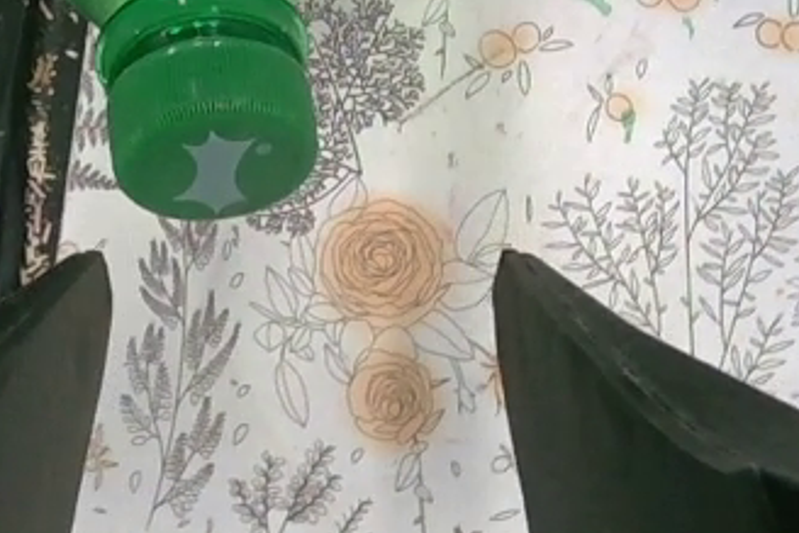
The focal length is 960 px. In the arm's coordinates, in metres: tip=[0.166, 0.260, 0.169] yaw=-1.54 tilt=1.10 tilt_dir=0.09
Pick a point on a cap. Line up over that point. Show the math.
Cap: pixel (215, 110)
Going straight down, the gripper lands at: (370, 323)
Offset right in the picture ≈ -0.007 m
Offset up in the picture ≈ 0.019 m
Picture right, in the arm's axes = (cos(yaw), sin(yaw)) = (cos(-1.54), sin(-1.54)) = (0.031, -1.000)
Picture up, in the arm's axes = (-sin(yaw), cos(yaw)) = (1.000, 0.031)
Move = offset right × picture right + offset up × picture up = -0.007 × (0.031, -1.000) + 0.019 × (1.000, 0.031) = (0.019, 0.008) m
New position = tip + move = (0.166, 0.260) + (0.019, 0.008) = (0.185, 0.268) m
Length of the move = √(0.019² + 0.008²) = 0.021 m
Already lined up (within 0.02 m)? 0.021 ≥ 0.02, so no
